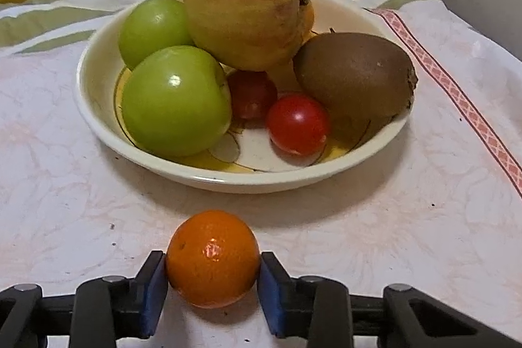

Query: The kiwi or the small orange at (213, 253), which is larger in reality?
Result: The kiwi.
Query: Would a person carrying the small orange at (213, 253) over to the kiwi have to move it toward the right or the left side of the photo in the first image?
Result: Right.
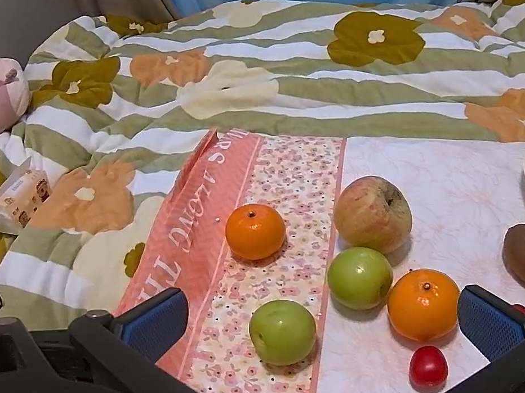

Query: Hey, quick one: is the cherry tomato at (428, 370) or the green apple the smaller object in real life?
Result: The cherry tomato.
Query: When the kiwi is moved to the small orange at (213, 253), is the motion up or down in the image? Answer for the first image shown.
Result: Down.
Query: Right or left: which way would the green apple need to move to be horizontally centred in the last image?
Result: Left.
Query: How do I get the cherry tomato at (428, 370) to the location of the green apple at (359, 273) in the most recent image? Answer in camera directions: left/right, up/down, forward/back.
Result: Left by 5.1 centimeters, then up by 6.9 centimeters, then forward by 4.5 centimeters.
